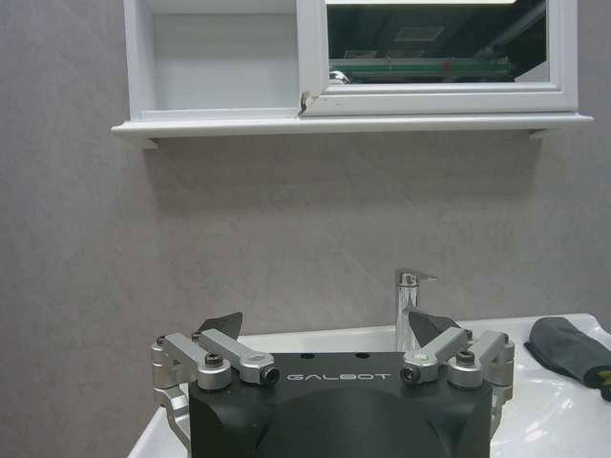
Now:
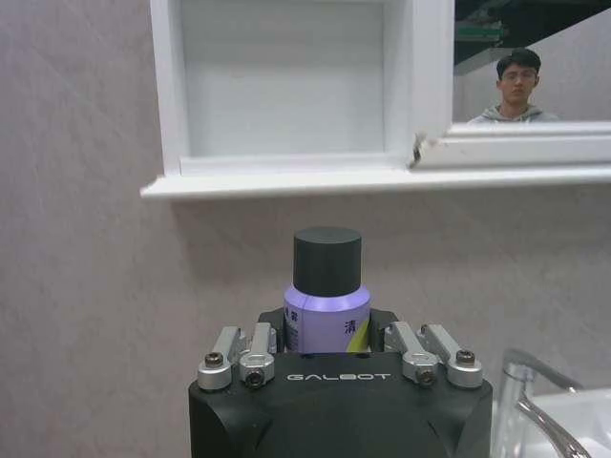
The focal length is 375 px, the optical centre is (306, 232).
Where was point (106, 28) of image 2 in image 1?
[102, 34]
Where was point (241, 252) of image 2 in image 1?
[193, 191]
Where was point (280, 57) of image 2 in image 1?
[221, 51]
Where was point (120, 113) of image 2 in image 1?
[109, 91]
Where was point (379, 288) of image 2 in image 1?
[303, 226]
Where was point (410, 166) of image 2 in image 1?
[298, 114]
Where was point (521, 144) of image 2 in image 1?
[384, 98]
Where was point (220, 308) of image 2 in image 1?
[177, 234]
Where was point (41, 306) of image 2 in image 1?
[48, 229]
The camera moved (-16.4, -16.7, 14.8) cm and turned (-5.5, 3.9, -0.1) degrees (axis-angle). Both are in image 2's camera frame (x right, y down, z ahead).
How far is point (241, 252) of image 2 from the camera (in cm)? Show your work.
Same point in image 1: (193, 191)
Lens distortion: small
With the camera's turn undone = (193, 191) rotated by (5.5, -3.9, 0.1) degrees = (163, 152)
Shift in y = 152 - 252 = -100 px
Pixels from centre = 152 - 232 = -80 px
Depth = (focal length × move down - pixels from centre × move ahead) / shift = (375 × (-16.7) - (-80) × 14.8) / (-100) = (-6262.5 - (-1184)) / (-100) = -5078.5 / (-100) = 50.8 cm
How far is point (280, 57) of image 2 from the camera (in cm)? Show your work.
Same point in image 1: (221, 51)
Lens distortion: small
With the camera's turn undone = (221, 51) rotated by (5.5, -3.9, 0.1) degrees = (189, 0)
Shift in x = 189 - 280 = -91 px
Pixels from centre = 189 - 306 = -117 px
Depth = (focal length × move right - pixels from centre × move ahead) / shift = (375 × (-16.4) - (-117) × 14.8) / (-91) = (-6150 - (-1731.6)) / (-91) = -4418.4 / (-91) = 48.6 cm
